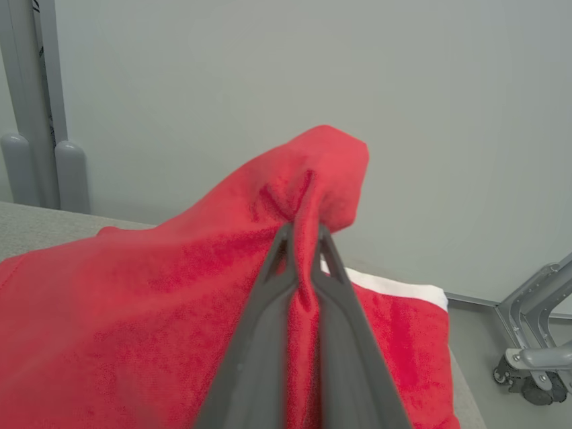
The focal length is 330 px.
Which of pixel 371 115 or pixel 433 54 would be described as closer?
pixel 433 54

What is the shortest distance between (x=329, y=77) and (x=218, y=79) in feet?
0.50

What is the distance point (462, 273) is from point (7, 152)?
899mm

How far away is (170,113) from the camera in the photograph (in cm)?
47.8

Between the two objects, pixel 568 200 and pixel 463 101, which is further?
pixel 568 200

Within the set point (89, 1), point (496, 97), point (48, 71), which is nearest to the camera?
point (89, 1)

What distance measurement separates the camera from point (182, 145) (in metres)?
0.51

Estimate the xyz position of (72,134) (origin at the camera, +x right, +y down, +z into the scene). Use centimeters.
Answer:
(-31.1, -11.6, 49.3)

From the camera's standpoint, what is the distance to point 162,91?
17.98 inches

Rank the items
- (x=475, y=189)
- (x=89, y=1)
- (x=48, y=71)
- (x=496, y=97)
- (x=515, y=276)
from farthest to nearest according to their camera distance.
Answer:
(x=515, y=276) → (x=475, y=189) → (x=496, y=97) → (x=48, y=71) → (x=89, y=1)

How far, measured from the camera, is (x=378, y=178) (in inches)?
22.56

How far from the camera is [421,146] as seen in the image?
53.3 centimetres

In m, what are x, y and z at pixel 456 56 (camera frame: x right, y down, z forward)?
(0.237, -0.220, 0.439)

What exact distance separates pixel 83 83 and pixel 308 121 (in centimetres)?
30.8

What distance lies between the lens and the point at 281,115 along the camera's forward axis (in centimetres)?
48.9

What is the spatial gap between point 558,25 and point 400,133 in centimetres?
24.8

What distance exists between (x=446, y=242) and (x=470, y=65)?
38.0 centimetres

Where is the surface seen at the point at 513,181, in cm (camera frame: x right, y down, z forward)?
(42.8, -6.2, 59.0)

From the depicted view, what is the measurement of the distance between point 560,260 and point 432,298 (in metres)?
0.72

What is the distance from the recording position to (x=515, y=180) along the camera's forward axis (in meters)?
0.59

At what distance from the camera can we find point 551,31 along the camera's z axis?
416 mm

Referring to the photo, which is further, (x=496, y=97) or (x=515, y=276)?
(x=515, y=276)

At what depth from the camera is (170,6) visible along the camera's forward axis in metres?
0.39
